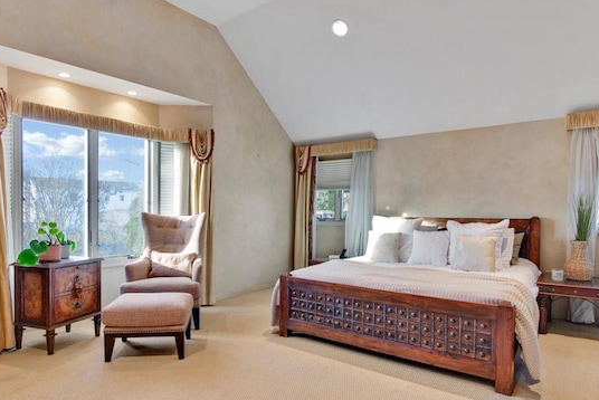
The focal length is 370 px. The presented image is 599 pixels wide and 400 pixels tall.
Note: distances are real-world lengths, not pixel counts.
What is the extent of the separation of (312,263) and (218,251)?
1526mm

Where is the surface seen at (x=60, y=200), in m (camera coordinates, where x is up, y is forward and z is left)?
(-0.01, 3.82, 2.52)

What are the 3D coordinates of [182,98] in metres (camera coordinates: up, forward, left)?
(1.23, 4.48, 1.43)

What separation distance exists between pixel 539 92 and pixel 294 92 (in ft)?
9.50

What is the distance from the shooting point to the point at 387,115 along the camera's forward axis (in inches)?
197

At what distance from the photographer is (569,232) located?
13.3ft

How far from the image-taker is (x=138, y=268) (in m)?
3.69

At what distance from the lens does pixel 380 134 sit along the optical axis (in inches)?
210

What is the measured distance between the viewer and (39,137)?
3.67 meters

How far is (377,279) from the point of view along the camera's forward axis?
318cm

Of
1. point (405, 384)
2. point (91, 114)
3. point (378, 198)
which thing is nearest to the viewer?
point (405, 384)

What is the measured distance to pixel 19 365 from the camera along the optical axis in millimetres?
2730

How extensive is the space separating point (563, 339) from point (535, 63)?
8.81 feet

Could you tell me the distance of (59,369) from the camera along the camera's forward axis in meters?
2.69

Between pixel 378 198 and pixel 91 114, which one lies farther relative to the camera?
pixel 378 198

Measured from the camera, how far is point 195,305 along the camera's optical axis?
3646mm

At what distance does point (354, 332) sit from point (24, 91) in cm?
379

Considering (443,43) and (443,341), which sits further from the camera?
(443,43)

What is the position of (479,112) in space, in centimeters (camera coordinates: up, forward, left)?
(104, 449, -214)

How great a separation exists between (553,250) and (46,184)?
547 cm

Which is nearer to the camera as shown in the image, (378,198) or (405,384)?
(405,384)

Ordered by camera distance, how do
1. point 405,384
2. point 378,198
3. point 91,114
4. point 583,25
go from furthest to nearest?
point 378,198, point 91,114, point 583,25, point 405,384

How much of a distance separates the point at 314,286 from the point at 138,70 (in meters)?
2.92
